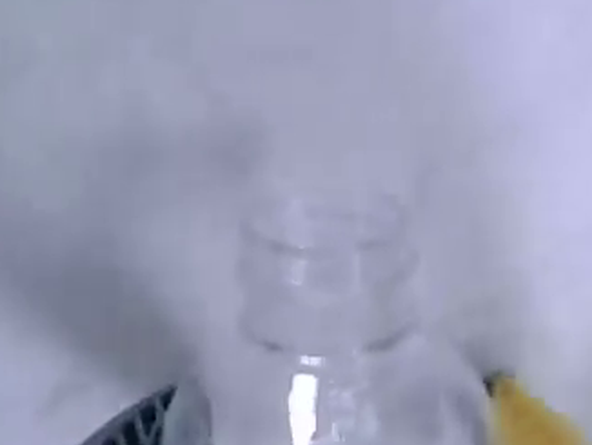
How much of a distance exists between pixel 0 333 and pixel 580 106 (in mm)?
89

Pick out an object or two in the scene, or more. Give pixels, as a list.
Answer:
- clear bottle [322, 376]

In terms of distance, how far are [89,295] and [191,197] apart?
22 mm

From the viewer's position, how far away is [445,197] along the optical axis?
115mm

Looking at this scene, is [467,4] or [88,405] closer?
[467,4]

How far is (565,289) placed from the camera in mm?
121

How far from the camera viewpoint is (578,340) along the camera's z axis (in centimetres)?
12.4

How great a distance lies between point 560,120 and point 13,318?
0.273ft

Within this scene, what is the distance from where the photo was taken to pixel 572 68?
10.9 cm

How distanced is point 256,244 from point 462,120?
33 mm

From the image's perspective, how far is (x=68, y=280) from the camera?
0.119m

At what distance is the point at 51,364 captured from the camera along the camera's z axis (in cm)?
12.5

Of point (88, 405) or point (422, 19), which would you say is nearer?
point (422, 19)

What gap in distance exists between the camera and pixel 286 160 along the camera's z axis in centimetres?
11.3

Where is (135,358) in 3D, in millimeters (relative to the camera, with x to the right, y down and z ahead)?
(-25, 21, 124)

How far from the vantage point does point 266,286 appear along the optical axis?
0.379ft

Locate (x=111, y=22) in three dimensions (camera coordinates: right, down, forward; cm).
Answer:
(-2.3, -2.5, 10.6)
